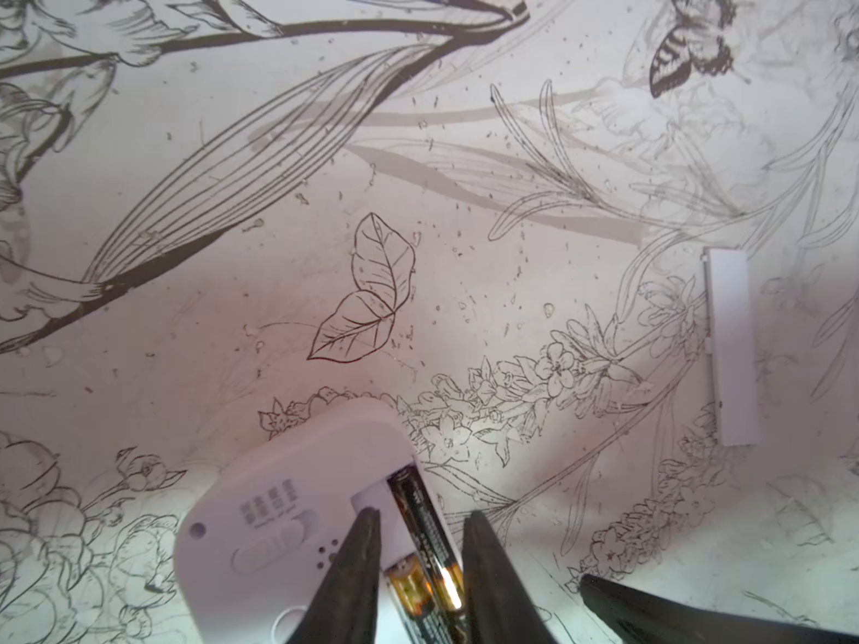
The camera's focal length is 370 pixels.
At what distance from the camera does the black bar appear? I need it in cm. 10.6 centimetres
At what distance from the camera does the white slot cover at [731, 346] appear? I need it in cm. 19.3 centimetres
At what distance from the camera does the batteries appear? I need it in cm. 11.9 centimetres
Which way is the white slot cover from the gripper, left or right? right
What translation, sideways and vertical only, points the jaws at the batteries? I need it in cm. left by 0.1 centimetres and down by 2.2 centimetres
What move in the plane perpendicular to the gripper's axis makes the tool tip face the black bar head-on? I need it in cm. right by 8.4 centimetres and down by 3.2 centimetres
